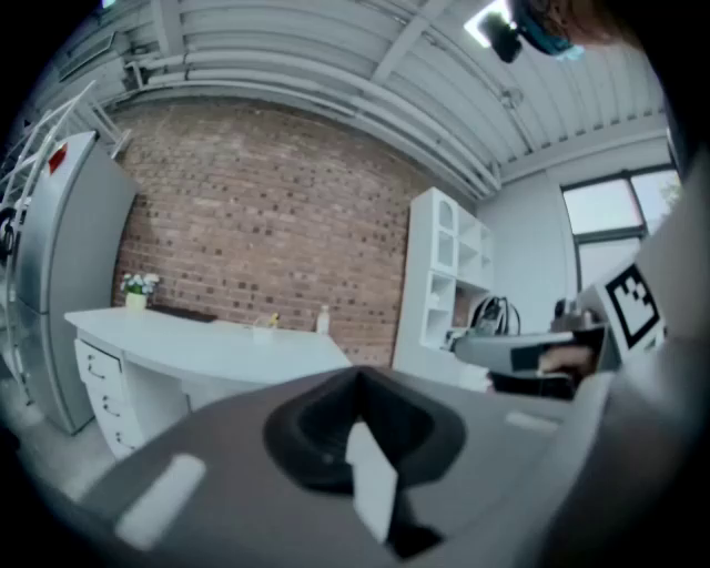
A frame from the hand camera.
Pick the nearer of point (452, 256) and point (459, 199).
point (452, 256)
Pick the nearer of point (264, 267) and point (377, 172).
point (264, 267)
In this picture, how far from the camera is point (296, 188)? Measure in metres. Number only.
0.992
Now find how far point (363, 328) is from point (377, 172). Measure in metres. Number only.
1.274
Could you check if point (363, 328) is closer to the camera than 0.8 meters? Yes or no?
No.
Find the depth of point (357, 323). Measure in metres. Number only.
1.153
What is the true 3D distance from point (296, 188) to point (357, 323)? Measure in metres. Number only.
1.017
